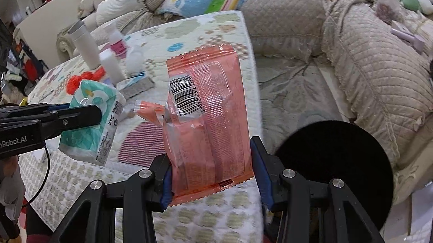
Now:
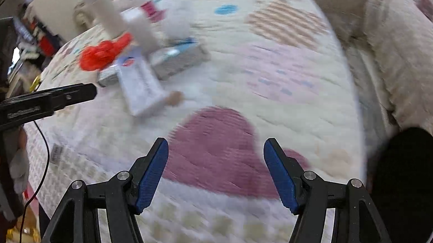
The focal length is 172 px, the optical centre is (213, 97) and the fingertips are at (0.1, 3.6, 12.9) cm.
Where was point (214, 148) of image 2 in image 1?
[149, 152]
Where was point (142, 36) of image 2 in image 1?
[111, 70]
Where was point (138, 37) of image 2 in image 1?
[109, 71]
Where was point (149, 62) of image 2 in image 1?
[116, 89]
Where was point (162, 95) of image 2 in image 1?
[123, 112]
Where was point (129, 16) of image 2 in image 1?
[102, 57]
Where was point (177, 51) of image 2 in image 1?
[134, 81]
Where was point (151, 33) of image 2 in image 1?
[118, 68]
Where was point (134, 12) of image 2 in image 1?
[106, 53]
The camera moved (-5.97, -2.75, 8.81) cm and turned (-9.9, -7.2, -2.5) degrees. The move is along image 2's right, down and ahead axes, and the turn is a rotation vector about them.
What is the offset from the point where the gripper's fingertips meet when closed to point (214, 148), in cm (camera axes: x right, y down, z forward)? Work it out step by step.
Same point in image 1: (149, 152)
Lens distortion: too large to triangulate
Depth ≈ 15.5 cm
Right of the camera = (x - centre x) × depth / focal length = (214 - 213) × 15.5 / 172 = 0.1 cm
Down from the camera = (y - centre y) × depth / focal length = (148 - 97) × 15.5 / 172 = 4.6 cm
From the fingertips = (right, down, depth) - fingertips = (0.1, 4.6, 15.5) - (0.1, 3.6, 12.9) = (0.0, 1.0, 2.6) cm
Would the fingertips close on that exact spot? no
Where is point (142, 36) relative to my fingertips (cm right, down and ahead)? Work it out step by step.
Same point in image 1: (111, 70)
Lens distortion: too large to triangulate
Depth ≈ 20.4 cm
Right of the camera ≈ -9.5 cm
Down from the camera ≈ -8.2 cm
From the fingertips = (right, down, depth) - fingertips = (-9.5, -8.2, 20.4) - (0.1, 3.6, 12.9) = (-9.6, -11.8, 7.5) cm
Would the fingertips close on that exact spot? no
